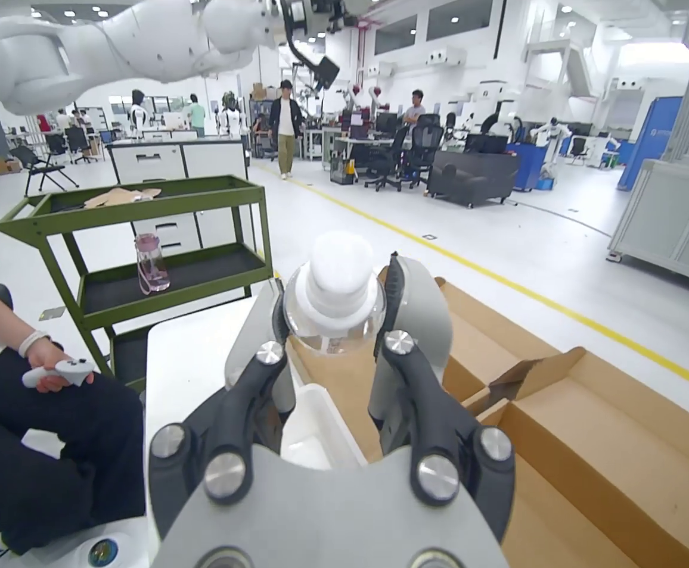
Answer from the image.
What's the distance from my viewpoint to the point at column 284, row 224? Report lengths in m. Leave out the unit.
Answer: 2.762
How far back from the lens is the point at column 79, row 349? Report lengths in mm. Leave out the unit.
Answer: 1278
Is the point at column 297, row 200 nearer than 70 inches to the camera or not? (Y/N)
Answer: N.
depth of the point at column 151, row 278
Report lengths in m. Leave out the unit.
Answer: 1.031
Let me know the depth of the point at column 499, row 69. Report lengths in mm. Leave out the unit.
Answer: 4328
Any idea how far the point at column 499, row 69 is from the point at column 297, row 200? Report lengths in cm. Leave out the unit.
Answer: 401.9
